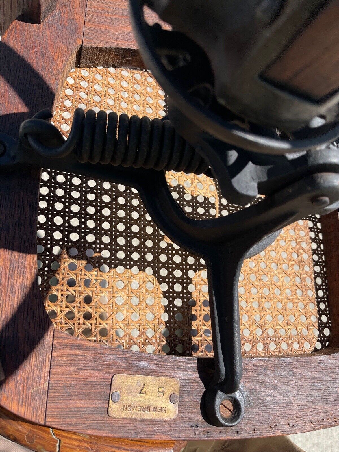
For a two-finger grasp, how wide is the coil spring seen at 116,141?
42 millimetres wide.
the depth at the woven cane webbing seen at 148,266?
647 millimetres.
What is the real-world size of the brass plate seen at 143,397 at its longest?
About 62 millimetres, I think.
Actual length of the woven cane webbing seen at 148,266, please.
I make the woven cane webbing seen at 148,266 about 350 millimetres.
Longest visible extent of the coil spring seen at 116,141?
I'd put the coil spring seen at 116,141 at 162 millimetres.
